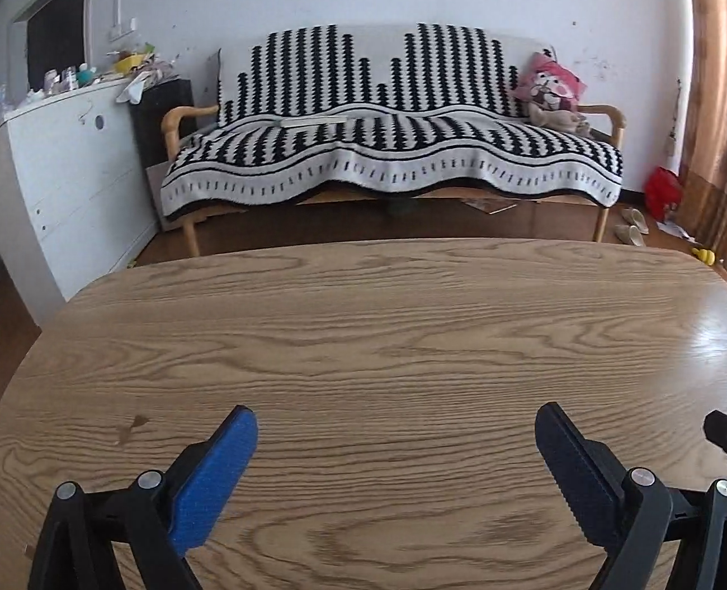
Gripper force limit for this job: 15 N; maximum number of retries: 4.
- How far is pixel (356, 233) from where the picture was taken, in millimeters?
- 1447 millimeters
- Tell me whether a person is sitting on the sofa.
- No, nobody is sitting on the sofa.
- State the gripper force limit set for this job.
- 15 N
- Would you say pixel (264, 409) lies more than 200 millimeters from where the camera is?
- Yes
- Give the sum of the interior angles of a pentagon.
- 540 degrees
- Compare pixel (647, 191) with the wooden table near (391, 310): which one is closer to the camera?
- The wooden table near (391, 310)
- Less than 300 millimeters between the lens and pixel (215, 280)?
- No
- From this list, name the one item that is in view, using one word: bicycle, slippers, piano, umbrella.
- Slippers
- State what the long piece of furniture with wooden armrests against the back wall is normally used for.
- Sitting and relaxing
